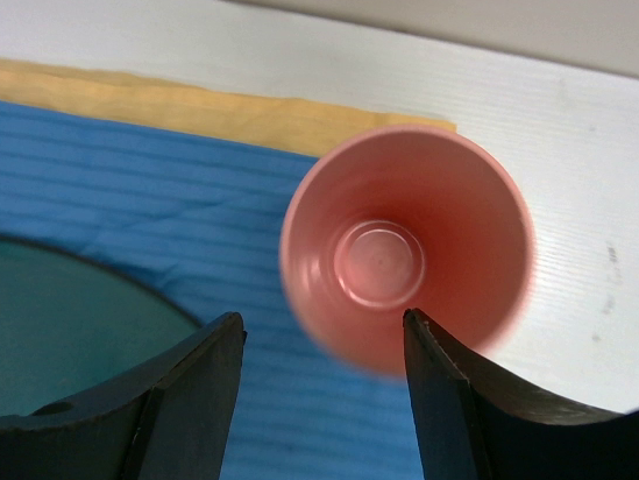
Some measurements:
The depth of the spot at (44, 248) is 11 inches.
When the spot at (282, 34) and the spot at (419, 323) are compared by distance to the camera, the closer is the spot at (419, 323).
A straight line from the spot at (282, 34) to the spot at (464, 18) would be 5 inches long.
The scene depth at the spot at (464, 18) is 11 inches.
The z-distance from the camera to the spot at (189, 367) is 4 inches.
